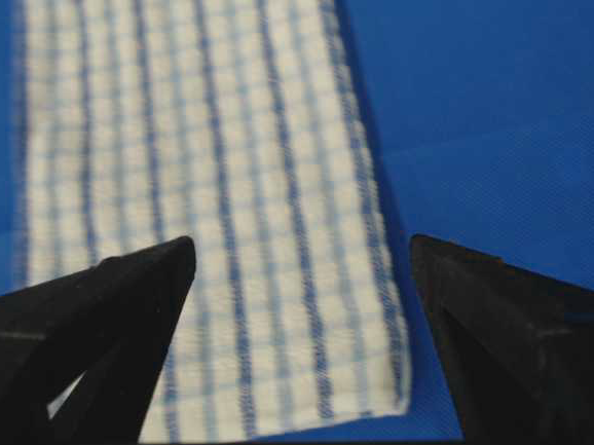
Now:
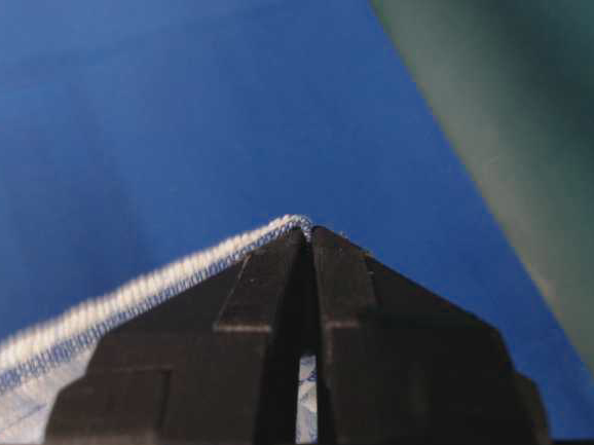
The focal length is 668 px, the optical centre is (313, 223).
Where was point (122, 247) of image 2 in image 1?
out of view
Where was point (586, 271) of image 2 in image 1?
out of view
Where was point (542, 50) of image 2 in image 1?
out of view
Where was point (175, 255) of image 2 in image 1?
out of view
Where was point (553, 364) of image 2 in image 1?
out of view
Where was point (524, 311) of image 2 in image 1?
out of view
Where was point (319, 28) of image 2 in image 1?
out of view
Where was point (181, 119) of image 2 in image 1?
out of view
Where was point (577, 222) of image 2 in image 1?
out of view
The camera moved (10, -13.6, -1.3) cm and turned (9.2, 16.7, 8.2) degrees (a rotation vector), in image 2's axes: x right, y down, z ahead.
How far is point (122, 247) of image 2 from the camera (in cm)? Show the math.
Same point in image 1: out of view, so can't triangulate
Depth by eye ≈ 35.0 cm
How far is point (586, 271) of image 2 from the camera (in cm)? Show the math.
Same point in image 1: out of view, so can't triangulate
Depth by eye ≈ 35.9 cm
